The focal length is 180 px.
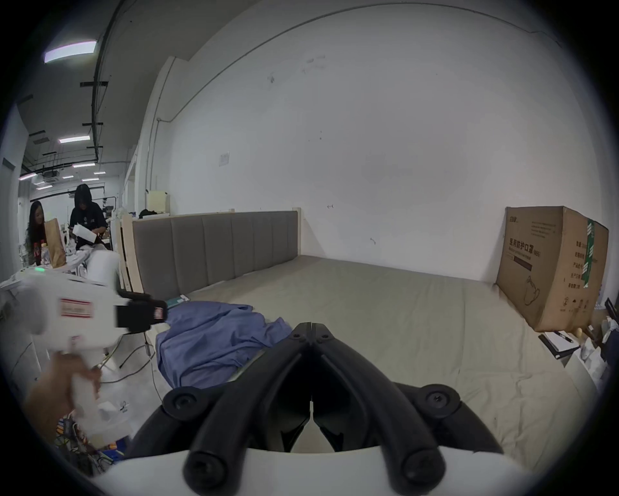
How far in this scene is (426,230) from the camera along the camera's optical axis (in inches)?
39.76

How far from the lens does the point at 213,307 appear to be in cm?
58.4

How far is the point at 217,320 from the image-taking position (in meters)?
0.511

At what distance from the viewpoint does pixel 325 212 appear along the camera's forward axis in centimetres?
134.7

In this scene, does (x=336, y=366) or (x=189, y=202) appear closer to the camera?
(x=336, y=366)

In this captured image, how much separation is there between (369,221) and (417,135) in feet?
2.255

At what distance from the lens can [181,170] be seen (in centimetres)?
248.2

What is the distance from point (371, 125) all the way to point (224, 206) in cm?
171.1

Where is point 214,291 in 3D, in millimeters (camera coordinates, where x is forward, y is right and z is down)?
(749, -432, 197)

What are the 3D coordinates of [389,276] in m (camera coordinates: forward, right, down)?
(0.971, 0.451, 0.163)

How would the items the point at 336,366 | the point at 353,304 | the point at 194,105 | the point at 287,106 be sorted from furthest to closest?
the point at 194,105
the point at 287,106
the point at 353,304
the point at 336,366

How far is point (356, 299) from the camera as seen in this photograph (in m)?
0.727

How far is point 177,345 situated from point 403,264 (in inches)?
49.00

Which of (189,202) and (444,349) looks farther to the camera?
(189,202)

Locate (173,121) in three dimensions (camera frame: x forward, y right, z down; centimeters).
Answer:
(260.8, -291.5, -271.7)

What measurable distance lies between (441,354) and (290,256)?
1.152 m

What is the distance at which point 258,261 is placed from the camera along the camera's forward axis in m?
1.089

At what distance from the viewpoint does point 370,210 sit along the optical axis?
3.871 feet

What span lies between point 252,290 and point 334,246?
2.441 feet

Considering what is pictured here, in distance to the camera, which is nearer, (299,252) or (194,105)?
(299,252)

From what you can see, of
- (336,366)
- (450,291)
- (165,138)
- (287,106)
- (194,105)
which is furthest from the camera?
(165,138)

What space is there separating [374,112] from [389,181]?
1.724 ft

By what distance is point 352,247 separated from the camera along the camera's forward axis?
128.9 centimetres
